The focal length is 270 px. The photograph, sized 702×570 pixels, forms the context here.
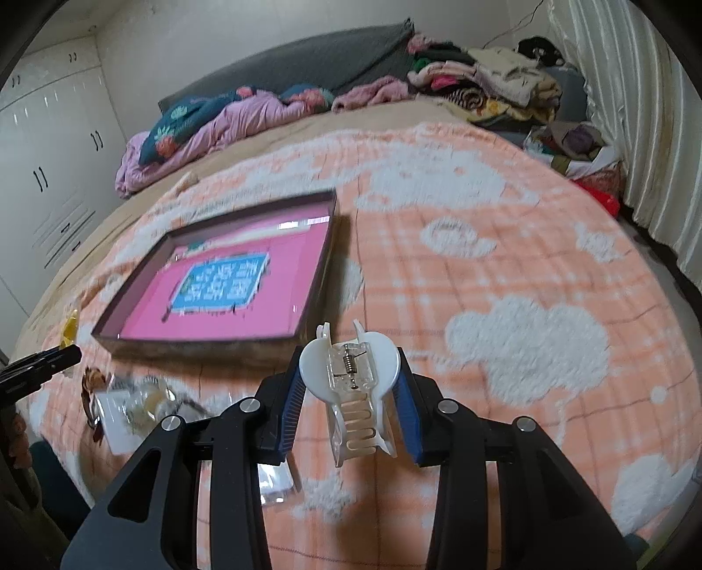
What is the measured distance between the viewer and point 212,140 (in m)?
1.241

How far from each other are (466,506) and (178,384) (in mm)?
253

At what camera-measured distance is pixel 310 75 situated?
148.3cm

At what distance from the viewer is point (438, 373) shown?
6.54 inches

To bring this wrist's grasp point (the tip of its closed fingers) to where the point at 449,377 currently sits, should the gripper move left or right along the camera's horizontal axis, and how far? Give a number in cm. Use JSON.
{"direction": "right", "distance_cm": 6.5}

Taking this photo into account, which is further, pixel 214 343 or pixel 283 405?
pixel 214 343

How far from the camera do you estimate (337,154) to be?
0.572m

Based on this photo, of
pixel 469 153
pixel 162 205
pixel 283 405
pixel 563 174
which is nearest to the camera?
pixel 283 405

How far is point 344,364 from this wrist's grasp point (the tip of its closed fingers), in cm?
1.7

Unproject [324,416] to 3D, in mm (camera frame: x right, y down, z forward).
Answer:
(-16, 86, 165)

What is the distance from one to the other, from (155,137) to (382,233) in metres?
1.613

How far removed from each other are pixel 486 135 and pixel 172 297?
2.184 ft

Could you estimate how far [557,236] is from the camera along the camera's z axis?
8.74 inches

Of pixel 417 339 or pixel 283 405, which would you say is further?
pixel 417 339

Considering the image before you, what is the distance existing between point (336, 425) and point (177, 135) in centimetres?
169.1

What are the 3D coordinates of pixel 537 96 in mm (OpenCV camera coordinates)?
(1071, -1086, 937)

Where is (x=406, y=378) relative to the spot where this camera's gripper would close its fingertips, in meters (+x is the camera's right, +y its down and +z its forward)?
(0.020, -0.004, -0.038)

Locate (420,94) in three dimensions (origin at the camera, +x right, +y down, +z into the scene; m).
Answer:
(0.462, -1.245, 1.356)

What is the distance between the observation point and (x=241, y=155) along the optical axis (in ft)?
2.914

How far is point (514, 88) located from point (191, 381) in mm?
1764

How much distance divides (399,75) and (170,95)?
1.981m

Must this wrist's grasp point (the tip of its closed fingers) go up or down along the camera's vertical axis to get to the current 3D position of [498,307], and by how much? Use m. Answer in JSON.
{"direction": "up", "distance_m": 0.021}

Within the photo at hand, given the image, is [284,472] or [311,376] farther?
[284,472]

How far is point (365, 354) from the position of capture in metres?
0.115

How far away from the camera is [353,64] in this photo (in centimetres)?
142.6

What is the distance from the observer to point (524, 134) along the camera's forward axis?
44.41 inches

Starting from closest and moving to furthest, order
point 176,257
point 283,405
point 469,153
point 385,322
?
1. point 283,405
2. point 385,322
3. point 176,257
4. point 469,153
